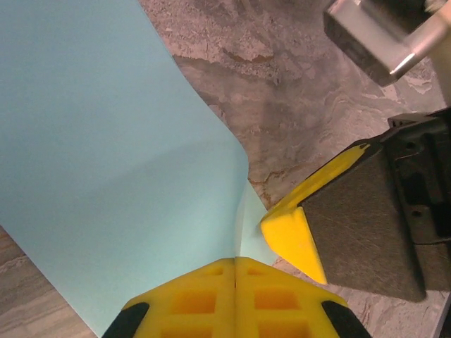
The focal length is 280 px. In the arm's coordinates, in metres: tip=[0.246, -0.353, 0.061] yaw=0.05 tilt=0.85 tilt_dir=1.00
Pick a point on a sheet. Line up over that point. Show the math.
Sheet: pixel (106, 141)
Spot straight below the gripper: (181, 260)
Offset right in the picture: about -0.038 m
Offset up in the picture: about 0.051 m
Picture right, in the arm's axes = (cos(yaw), sin(yaw)) = (cos(0.05), sin(0.05)) = (0.999, 0.050)
Picture up, in the arm's axes = (-sin(yaw), cos(yaw)) = (-0.050, 0.999)
Move = offset right * picture right + offset up * picture up = -0.038 * (0.999, 0.050) + 0.051 * (-0.050, 0.999) = (-0.041, 0.049) m
New position = tip + move = (0.246, -0.353) + (-0.041, 0.049) = (0.205, -0.304) m
Length of the move = sqrt((-0.041)^2 + 0.049^2) = 0.064 m
Lined up already (within 0.02 m)? 0.064 >= 0.02, so no
